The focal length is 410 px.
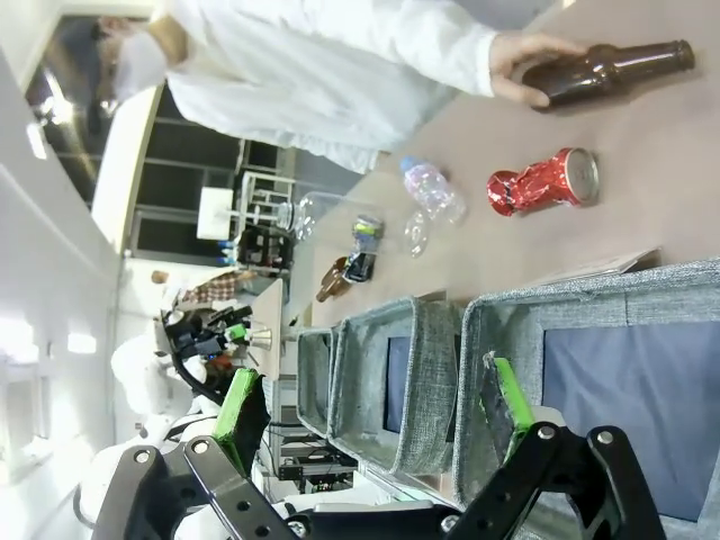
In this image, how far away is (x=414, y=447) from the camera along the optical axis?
0.43 metres

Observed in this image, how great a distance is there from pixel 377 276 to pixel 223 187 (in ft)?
16.45

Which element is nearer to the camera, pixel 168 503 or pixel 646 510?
pixel 646 510

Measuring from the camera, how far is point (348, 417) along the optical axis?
694 mm

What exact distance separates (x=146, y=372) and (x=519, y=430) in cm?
80.9

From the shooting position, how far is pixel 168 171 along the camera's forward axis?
5102 millimetres

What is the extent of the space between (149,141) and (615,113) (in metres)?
5.90

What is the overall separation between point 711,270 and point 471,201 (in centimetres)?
37.7

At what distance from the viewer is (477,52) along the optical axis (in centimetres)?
37.9

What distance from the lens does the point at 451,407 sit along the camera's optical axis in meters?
0.45

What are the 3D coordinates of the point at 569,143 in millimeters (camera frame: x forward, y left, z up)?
(378, -221, 142)

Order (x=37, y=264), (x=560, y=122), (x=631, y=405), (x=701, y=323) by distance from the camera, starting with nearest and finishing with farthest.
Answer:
(x=701, y=323) < (x=631, y=405) < (x=560, y=122) < (x=37, y=264)

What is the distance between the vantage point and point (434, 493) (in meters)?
0.54

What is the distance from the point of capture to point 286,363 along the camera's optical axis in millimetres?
2500

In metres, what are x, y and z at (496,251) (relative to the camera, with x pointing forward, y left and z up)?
(0.483, -0.167, 0.032)

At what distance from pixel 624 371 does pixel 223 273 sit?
5.29m

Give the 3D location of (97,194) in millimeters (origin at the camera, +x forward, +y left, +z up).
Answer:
(4340, 3310, 1054)

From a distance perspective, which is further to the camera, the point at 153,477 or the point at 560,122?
the point at 560,122

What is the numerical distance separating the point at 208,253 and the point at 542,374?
214.40 inches

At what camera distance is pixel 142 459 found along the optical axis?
8.7cm

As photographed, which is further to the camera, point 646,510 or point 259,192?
point 259,192

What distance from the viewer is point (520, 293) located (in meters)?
0.33

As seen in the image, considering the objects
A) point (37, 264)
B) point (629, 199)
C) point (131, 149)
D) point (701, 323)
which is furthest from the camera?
point (131, 149)
